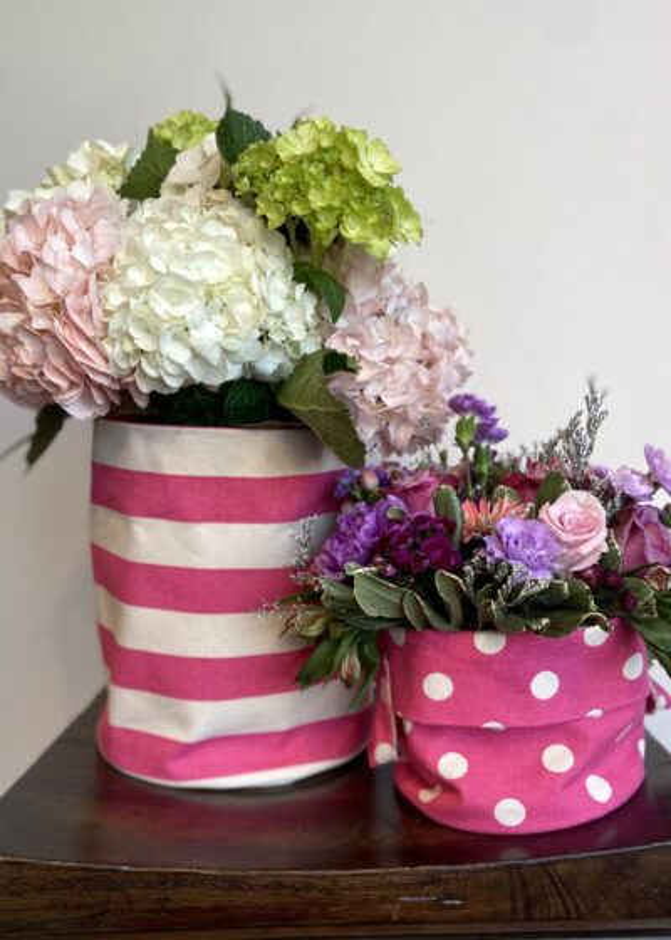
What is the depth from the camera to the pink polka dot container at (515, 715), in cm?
65.1
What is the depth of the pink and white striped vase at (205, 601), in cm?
75.0
